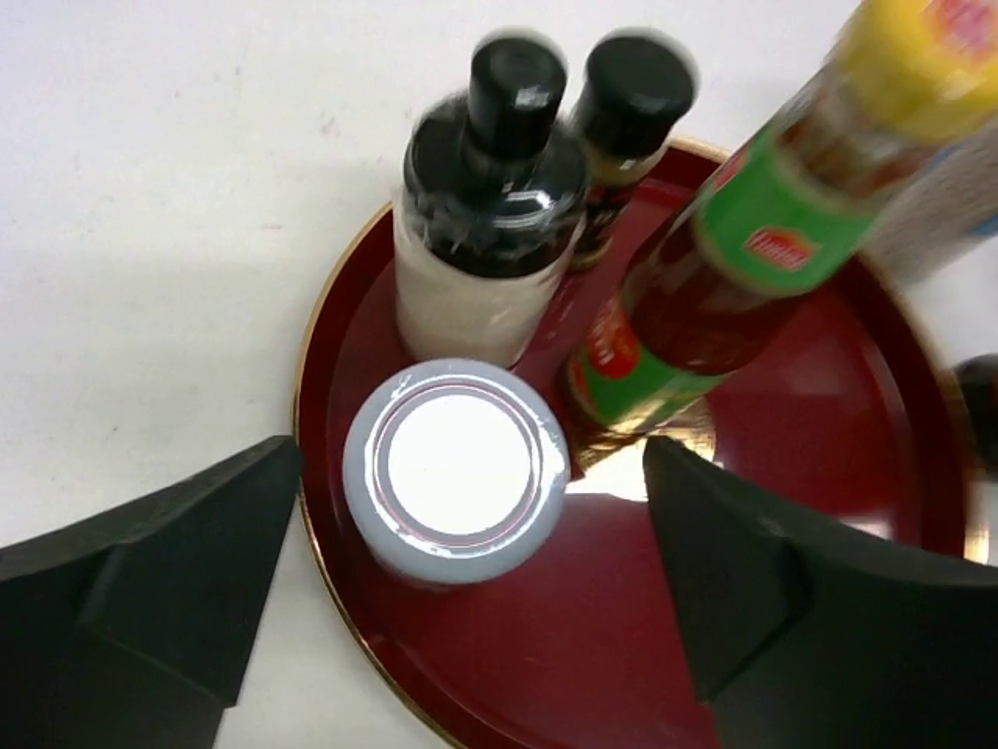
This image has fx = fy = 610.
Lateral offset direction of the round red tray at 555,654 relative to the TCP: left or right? Right.
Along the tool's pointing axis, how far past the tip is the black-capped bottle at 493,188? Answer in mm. Roughly 73 mm.
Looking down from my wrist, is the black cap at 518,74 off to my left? Nope
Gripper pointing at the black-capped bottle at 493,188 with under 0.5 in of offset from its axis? Nope
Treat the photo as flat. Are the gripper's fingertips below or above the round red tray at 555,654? In the photo, the gripper's fingertips are above the round red tray at 555,654.
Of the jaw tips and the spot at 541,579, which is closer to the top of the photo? The jaw tips are nearer the top of the photo than the spot at 541,579.
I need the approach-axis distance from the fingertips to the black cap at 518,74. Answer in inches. Still 3 in.
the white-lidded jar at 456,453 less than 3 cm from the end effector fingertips Yep
